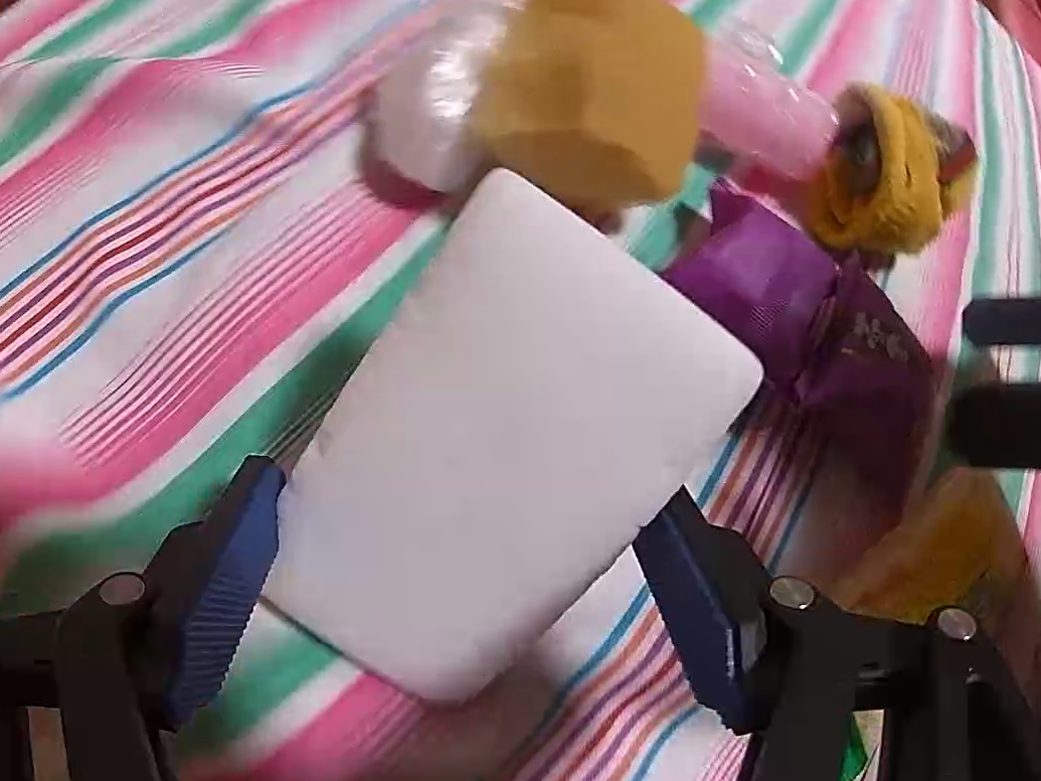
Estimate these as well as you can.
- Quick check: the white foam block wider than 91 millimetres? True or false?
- false
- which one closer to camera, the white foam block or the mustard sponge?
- the white foam block
